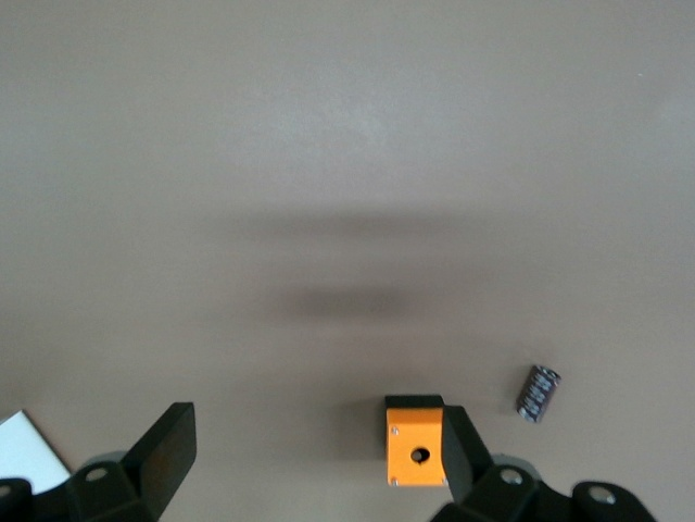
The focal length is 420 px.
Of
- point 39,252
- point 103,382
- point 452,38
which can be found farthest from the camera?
point 103,382

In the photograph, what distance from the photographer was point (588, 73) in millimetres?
435

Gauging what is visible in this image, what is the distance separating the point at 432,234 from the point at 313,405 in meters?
0.26

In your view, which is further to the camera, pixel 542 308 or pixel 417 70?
pixel 542 308

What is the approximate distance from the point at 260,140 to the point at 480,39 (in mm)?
252

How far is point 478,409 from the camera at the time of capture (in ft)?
1.72

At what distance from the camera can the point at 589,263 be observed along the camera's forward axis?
48.1 cm

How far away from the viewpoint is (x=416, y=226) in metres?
0.47

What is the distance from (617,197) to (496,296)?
0.560 ft

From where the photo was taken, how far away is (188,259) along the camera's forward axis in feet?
1.58

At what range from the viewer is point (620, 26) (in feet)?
1.39

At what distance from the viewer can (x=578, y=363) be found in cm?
51.0

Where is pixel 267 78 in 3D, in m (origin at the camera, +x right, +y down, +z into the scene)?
(-0.086, -0.192, 0.437)

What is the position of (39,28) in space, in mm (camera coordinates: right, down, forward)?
(-318, -239, 428)

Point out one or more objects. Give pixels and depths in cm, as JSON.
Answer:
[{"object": "small dark cylinder", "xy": [536, 392], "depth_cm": 49.8}, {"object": "orange box", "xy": [416, 446], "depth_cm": 46.7}]

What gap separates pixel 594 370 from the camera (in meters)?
0.51

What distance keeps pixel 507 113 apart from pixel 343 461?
1.518ft

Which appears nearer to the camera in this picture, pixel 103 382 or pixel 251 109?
pixel 251 109
